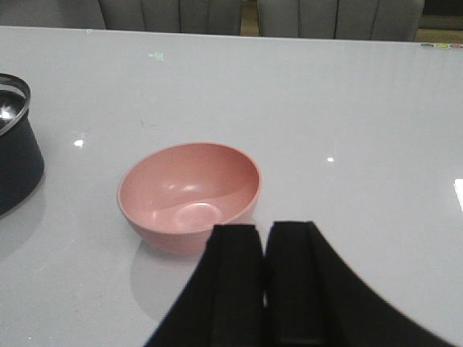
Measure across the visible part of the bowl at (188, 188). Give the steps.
Physical size ≈ 13.0 cm
Edges: (135, 229), (247, 155)
Size in the image = √((247 − 135)² + (229 − 155)²) = 134 px
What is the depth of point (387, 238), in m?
0.390
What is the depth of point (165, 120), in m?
0.586
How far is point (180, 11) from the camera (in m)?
1.367
